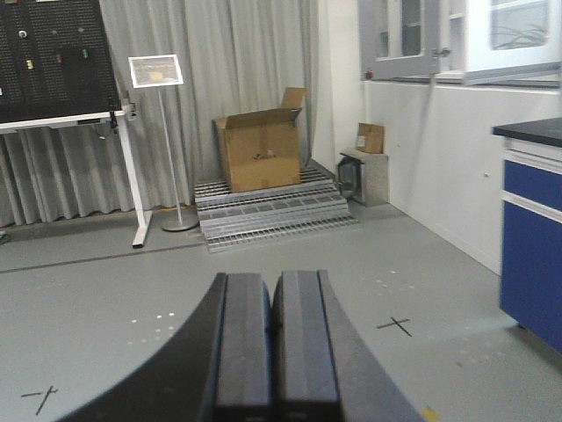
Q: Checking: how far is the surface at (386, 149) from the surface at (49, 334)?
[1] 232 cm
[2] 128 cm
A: [1]
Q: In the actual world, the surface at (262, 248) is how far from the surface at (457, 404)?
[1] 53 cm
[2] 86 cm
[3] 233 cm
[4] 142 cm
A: [4]
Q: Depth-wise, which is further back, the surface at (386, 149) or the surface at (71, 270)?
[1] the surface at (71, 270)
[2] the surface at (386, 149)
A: [2]
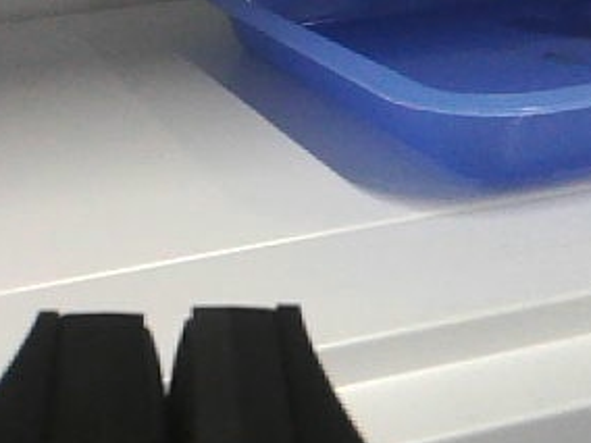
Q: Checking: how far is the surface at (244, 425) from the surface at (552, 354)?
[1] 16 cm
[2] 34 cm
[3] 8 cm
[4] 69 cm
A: [1]
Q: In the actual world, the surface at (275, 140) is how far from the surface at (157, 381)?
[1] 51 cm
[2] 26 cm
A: [2]
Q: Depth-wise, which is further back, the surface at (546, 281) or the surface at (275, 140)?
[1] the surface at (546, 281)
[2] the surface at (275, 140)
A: [2]
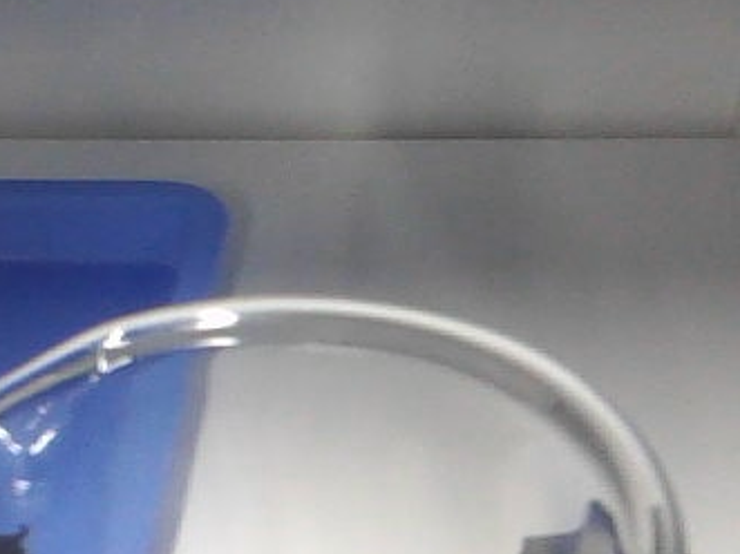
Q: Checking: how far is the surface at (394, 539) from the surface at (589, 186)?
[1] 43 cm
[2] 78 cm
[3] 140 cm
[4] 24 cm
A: [4]
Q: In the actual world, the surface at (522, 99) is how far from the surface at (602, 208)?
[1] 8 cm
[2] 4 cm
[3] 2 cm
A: [1]
